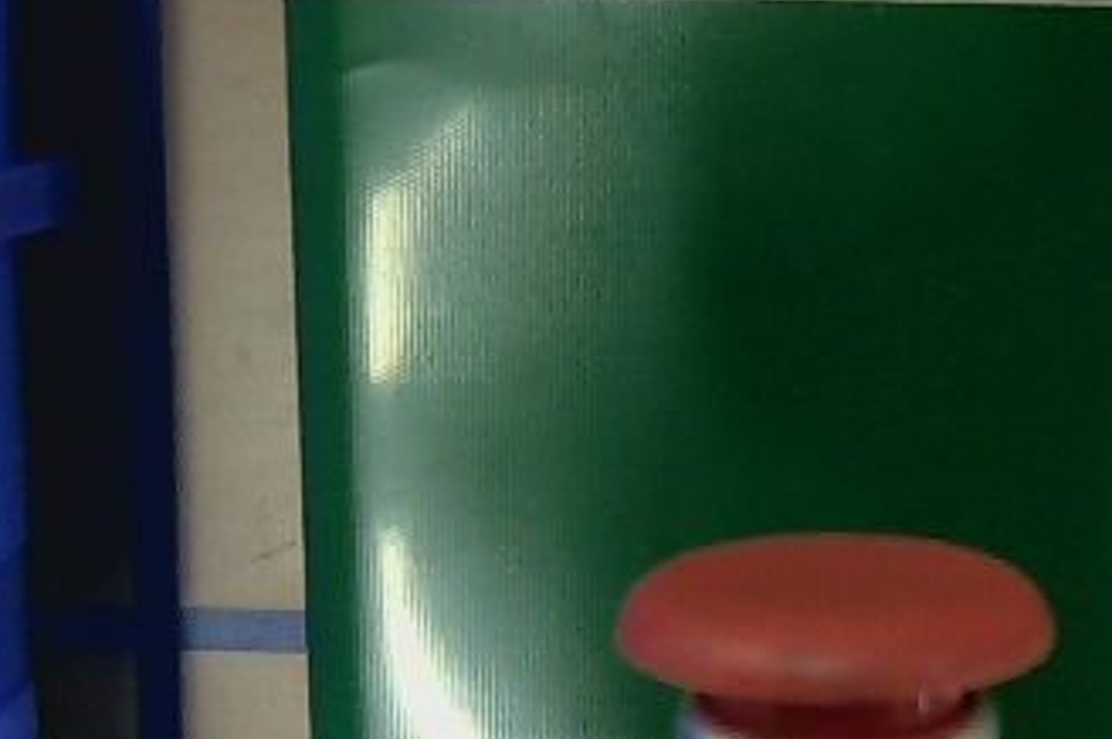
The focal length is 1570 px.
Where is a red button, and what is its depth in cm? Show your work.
Pixel: (910, 625)
Edge pixels: (626, 608), (1052, 633)
Apparent size = sqrt((1052 - 626)^2 + (633 - 608)^2) = 427 px
Actual size: about 4.1 cm
Depth = focal length * actual size / apparent size = 1570 * 4.1 / 427 = 15.1 cm
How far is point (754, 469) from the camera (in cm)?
27.6
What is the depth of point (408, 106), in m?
0.263
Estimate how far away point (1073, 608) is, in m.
0.280
